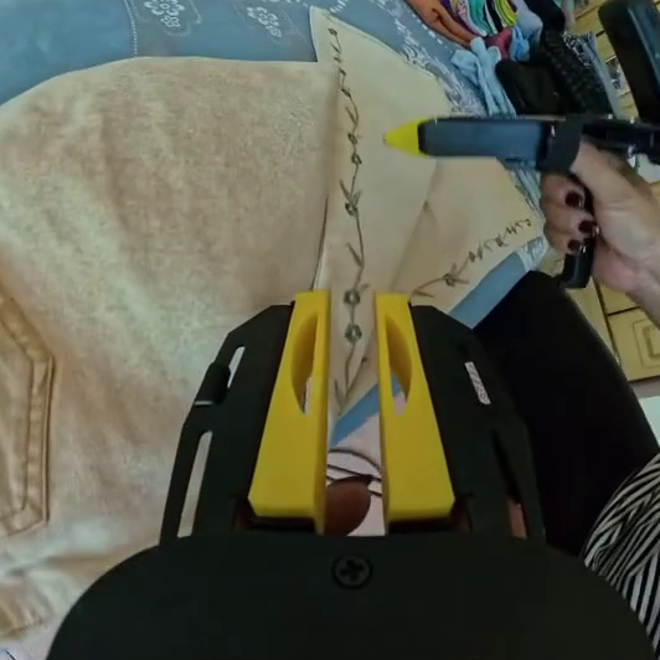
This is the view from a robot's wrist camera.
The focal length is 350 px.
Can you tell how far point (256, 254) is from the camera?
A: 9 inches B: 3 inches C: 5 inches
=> A
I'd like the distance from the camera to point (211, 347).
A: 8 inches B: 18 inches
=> A
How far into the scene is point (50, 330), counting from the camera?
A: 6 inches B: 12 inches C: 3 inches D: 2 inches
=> A
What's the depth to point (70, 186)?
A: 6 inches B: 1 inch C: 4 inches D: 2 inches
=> A
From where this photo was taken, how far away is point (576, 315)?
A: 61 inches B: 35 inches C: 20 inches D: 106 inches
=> C
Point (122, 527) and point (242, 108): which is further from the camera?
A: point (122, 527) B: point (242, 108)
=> B
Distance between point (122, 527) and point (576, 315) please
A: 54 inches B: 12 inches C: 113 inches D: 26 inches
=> D
